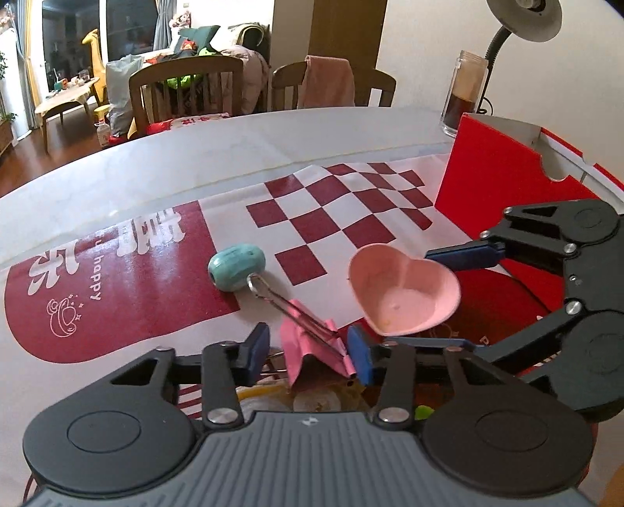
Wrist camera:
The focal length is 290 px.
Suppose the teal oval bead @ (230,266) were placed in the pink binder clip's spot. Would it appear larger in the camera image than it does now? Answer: yes
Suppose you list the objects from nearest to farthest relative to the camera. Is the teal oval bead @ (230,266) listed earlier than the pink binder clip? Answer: no
